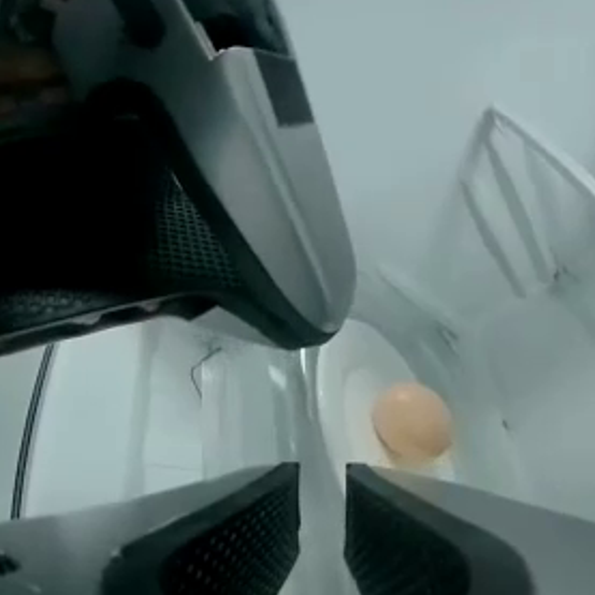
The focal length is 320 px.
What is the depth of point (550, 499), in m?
0.292
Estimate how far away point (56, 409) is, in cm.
19.5
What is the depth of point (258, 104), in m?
0.070
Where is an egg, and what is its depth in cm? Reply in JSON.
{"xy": [411, 415], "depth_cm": 16.6}
